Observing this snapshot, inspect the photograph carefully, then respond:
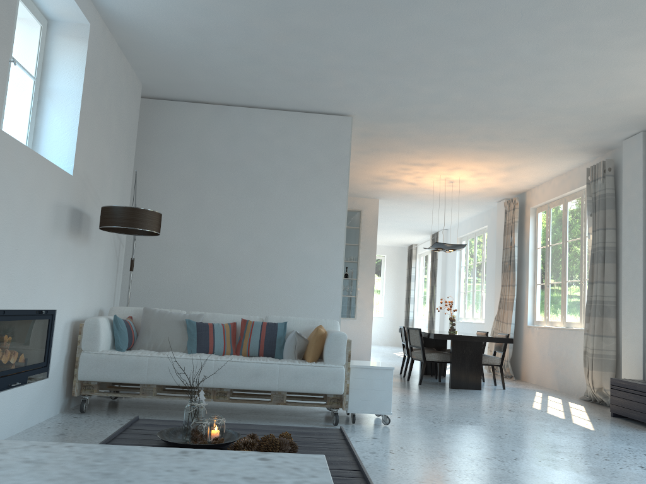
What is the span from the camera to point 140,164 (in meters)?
6.28

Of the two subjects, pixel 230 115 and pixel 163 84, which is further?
pixel 230 115

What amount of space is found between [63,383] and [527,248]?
25.0ft

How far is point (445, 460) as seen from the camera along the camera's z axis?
367 centimetres

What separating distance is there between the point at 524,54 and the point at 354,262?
21.5ft

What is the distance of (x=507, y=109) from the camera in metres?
6.07

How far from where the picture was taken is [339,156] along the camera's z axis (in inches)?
255

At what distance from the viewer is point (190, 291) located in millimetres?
6172

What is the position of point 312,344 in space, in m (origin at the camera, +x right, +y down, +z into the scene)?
(-0.09, 0.81, 4.75)

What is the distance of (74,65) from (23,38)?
0.43 metres

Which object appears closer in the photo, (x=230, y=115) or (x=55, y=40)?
(x=55, y=40)

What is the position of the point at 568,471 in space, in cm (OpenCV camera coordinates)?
(157, 143, 359)

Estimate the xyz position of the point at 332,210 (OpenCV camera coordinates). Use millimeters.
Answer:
(105, -445, 6394)

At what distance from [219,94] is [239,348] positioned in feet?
9.45

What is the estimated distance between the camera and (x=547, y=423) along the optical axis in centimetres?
534

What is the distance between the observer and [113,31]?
489 cm

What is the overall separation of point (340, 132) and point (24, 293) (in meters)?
3.95

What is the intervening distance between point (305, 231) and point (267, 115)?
142 cm

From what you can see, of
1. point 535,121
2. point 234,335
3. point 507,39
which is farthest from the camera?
point 535,121

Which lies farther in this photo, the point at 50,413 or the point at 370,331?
the point at 370,331

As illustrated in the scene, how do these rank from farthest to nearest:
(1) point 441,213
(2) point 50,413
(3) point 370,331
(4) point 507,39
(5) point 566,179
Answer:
(1) point 441,213
(3) point 370,331
(5) point 566,179
(4) point 507,39
(2) point 50,413

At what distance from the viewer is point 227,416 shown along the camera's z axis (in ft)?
15.4

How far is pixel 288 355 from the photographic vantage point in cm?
481
